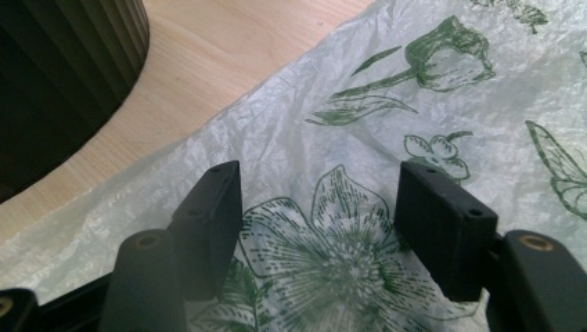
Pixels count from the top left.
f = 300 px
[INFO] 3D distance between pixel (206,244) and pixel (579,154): 151 millimeters
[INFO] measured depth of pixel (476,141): 126 millimeters
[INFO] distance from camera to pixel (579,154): 123 millimeters
